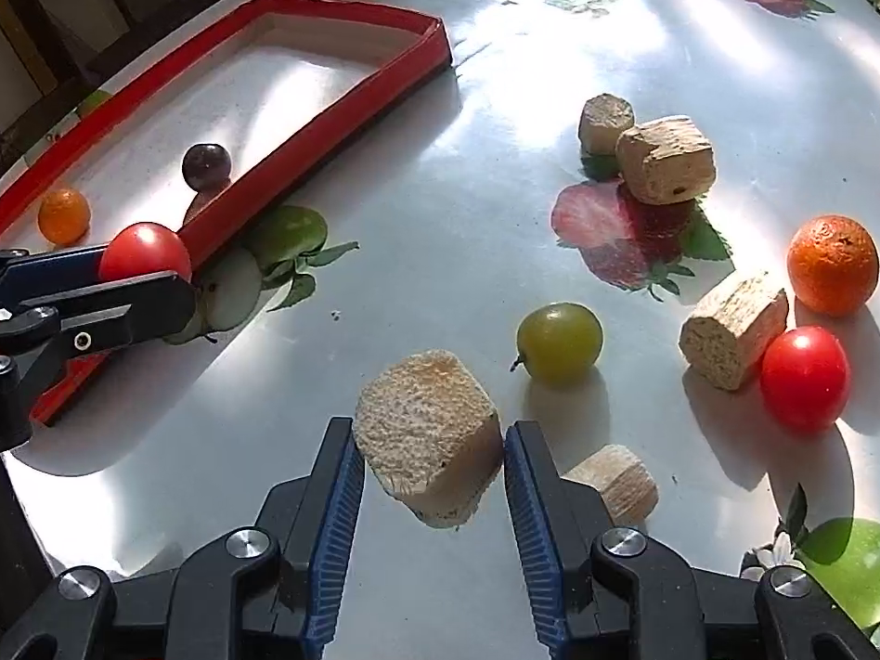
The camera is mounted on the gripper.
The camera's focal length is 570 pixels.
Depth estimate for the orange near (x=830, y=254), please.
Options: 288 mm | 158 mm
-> 158 mm
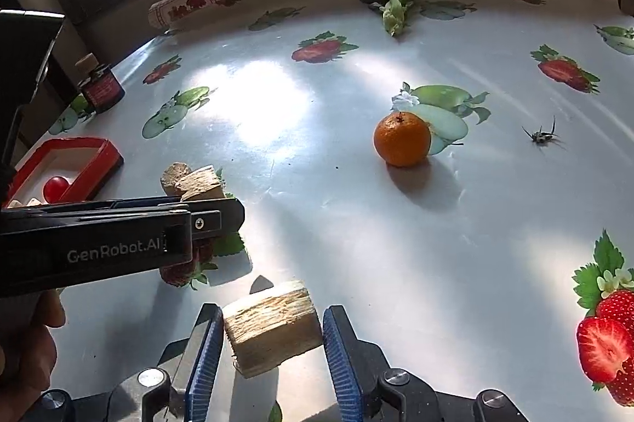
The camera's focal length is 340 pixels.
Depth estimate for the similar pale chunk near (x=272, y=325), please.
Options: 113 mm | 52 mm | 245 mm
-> 113 mm
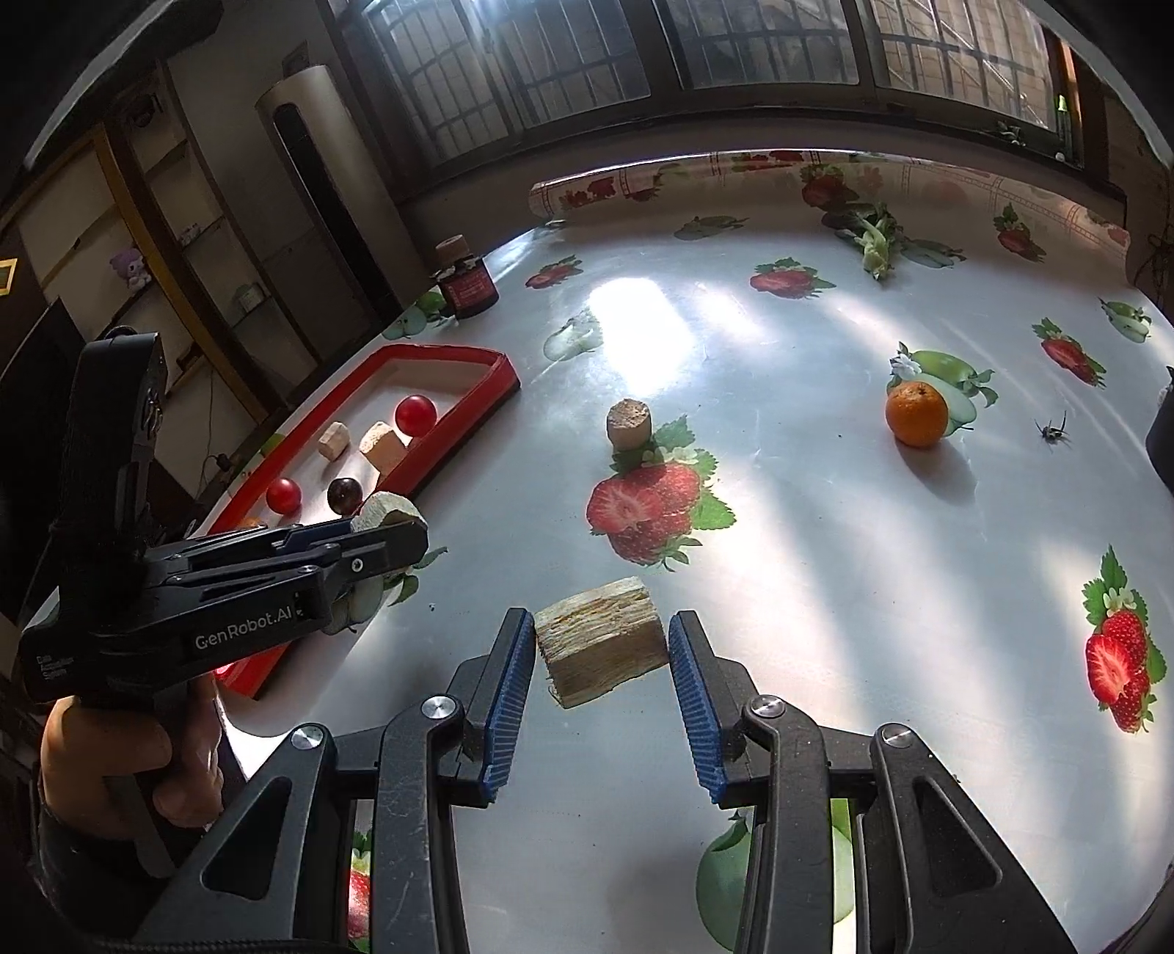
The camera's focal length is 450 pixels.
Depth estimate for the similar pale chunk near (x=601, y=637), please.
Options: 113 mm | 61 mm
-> 113 mm
